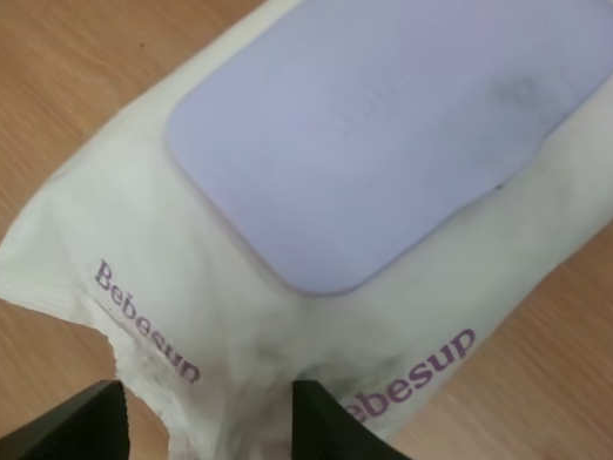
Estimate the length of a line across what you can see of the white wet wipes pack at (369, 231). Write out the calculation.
Real size ≈ 11.4 cm
Edges: (223, 36), (464, 358)
Apparent size = √((464 − 223)² + (358 − 36)²) = 402 px
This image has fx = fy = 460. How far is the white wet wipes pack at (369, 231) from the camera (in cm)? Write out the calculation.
Distance = focal length × real size / apparent size = 460 × 11.4 / 402 = 13.0 cm
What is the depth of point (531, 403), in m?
0.166
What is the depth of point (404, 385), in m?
0.114
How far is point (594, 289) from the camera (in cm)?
17.4
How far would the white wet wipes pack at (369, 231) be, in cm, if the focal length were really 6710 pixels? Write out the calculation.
Distance = focal length × real size / apparent size = 6710 × 11.4 / 402 = 190.3 cm
